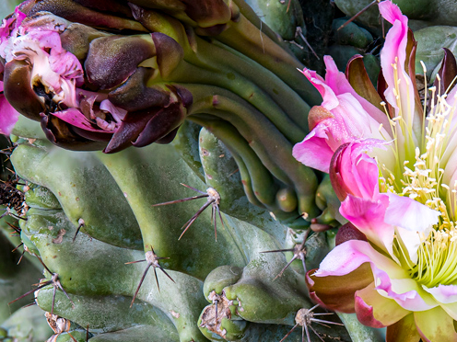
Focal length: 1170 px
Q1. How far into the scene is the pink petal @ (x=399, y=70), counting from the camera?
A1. 429 millimeters

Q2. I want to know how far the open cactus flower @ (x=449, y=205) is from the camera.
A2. 426 millimeters

